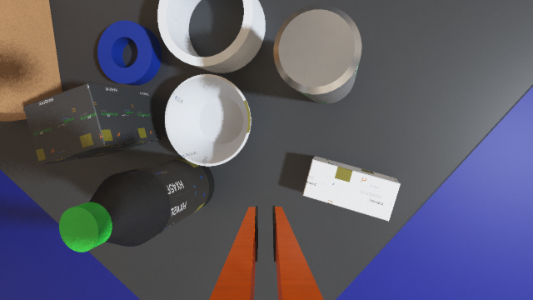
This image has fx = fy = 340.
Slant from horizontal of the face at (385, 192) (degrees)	0
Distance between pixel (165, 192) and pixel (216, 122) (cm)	11.1
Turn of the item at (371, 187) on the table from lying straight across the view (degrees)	14
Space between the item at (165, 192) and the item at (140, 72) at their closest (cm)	9.2
